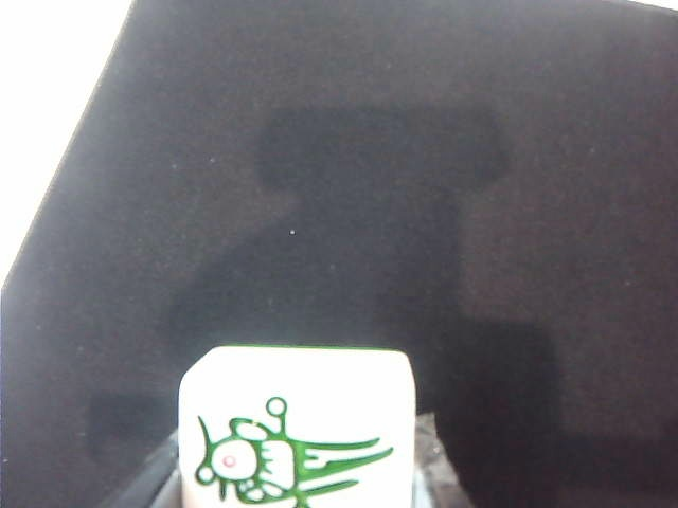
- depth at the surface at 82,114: 7.6in
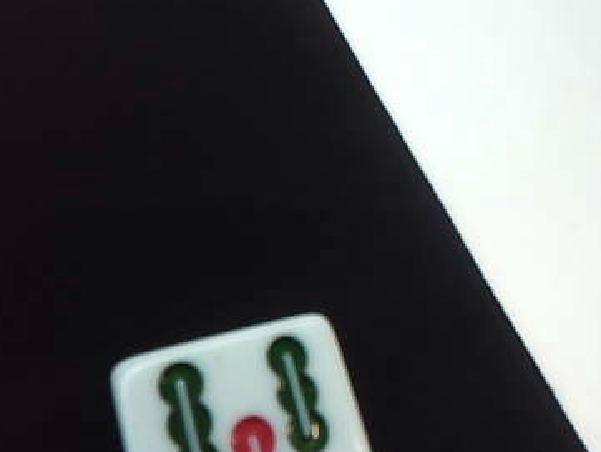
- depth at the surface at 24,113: 5.7in
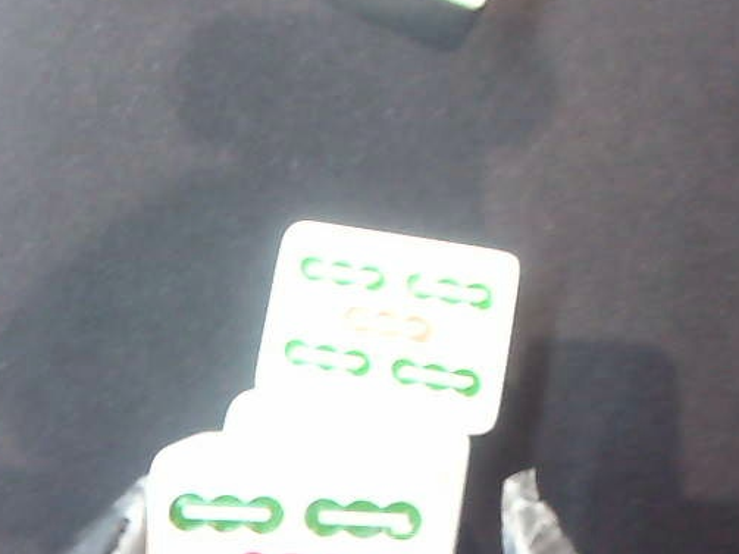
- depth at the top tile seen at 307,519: 3.9in
